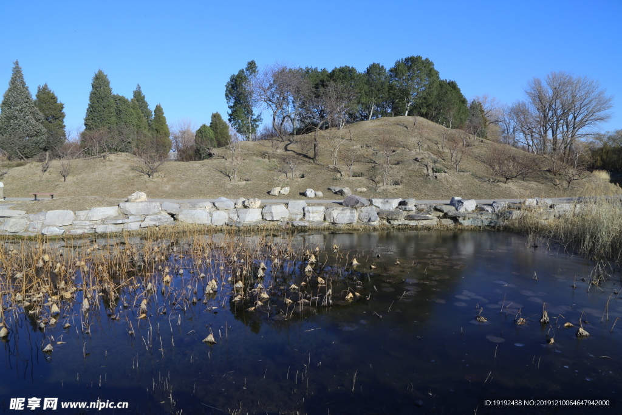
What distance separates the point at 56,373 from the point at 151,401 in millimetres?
1095

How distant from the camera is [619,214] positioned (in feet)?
25.6

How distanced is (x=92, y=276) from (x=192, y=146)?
28.1 m

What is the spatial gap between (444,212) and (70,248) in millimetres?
9981

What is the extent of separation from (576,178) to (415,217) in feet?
42.4

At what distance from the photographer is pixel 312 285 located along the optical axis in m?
5.96

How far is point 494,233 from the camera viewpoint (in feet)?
35.8

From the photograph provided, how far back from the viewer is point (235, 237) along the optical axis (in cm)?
938

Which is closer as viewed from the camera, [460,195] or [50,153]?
[460,195]

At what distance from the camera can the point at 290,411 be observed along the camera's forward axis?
3031mm

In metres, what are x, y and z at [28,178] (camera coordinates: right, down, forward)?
(-13.43, -1.39, 18.38)

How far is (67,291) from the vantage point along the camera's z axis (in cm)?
527

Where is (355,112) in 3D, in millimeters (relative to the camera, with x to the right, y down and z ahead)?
(4193, -8899, 36250)

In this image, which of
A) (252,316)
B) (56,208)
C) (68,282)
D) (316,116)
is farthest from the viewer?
(316,116)

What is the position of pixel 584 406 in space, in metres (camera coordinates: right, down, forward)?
(2.21, 1.61, 3.12)

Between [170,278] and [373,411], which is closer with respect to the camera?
[373,411]

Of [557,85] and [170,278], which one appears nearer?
[170,278]

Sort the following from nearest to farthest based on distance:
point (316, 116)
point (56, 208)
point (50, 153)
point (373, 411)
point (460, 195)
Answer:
point (373, 411) → point (56, 208) → point (460, 195) → point (50, 153) → point (316, 116)

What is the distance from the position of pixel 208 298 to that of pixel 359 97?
3289 centimetres

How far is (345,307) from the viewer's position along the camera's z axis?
5074 millimetres

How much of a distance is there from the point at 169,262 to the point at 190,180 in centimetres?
1163

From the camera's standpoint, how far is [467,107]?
40594 millimetres

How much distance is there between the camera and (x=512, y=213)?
11.6 metres
